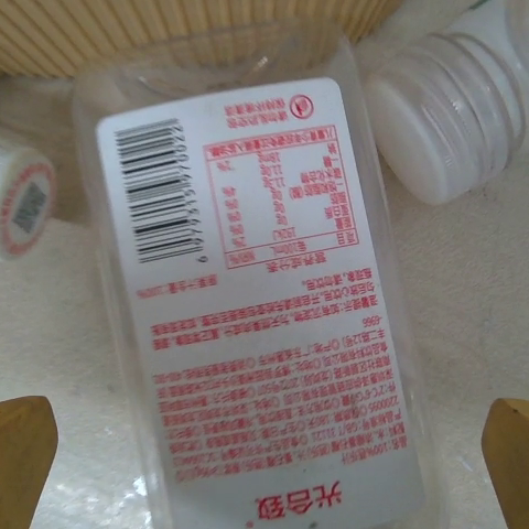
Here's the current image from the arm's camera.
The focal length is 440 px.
**Question:** Which side edge of the frame is the white-labelled bottle at 522,71 closest to: right or left?
A: right
B: left
**Answer:** A

**Question:** If the gripper drifted off the white-labelled bottle at 522,71 and ended up over the barcode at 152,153, which way did it drift, left or right?
A: left
B: right
**Answer:** A

**Question:** If you slide a card upward over the picture from the bottom, which of the white-labelled bottle at 522,71 or the barcode disappears later?
A: the barcode
B: the white-labelled bottle
**Answer:** B

**Question:** Because of the barcode, which side of the frame is the risky lane, left or right?
A: right
B: left
**Answer:** B

